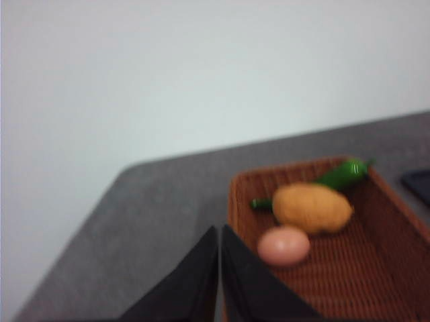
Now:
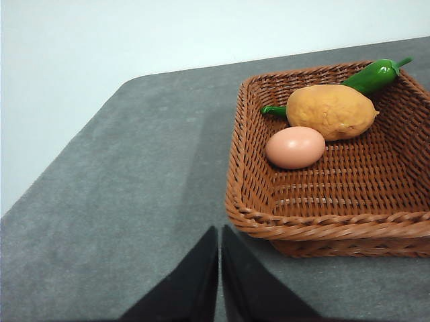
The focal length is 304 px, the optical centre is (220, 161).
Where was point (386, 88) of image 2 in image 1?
[359, 184]
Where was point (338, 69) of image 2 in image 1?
[315, 166]
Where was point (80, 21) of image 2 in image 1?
[82, 119]
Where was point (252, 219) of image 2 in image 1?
out of view
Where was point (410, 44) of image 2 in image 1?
[377, 127]
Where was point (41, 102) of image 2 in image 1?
[39, 192]
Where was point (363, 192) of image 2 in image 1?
[348, 289]
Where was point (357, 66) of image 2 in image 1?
[331, 164]
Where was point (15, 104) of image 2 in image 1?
[13, 195]
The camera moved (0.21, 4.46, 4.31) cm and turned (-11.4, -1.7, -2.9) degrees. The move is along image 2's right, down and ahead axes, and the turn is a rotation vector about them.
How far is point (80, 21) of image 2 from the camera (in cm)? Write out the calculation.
Same point in image 1: (82, 119)
Lens distortion: small
With the camera's turn undone = (82, 119) rotated by (11.4, 1.7, 2.9) degrees = (90, 49)
Shift in y = 49 - 21 = 28 px
Pixels from centre = 49 - 161 = -112 px
Depth = (focal length × move down - pixels from centre × move ahead) / shift = (304 × 4.46 - (-112) × 4.31) / 28 = (1355.84 - (-482.72)) / 28 = 1838.56 / 28 = 65.7 cm
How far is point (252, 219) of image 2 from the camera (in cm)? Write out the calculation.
Same point in image 1: out of view, so can't triangulate
Depth ≈ 20.6 cm
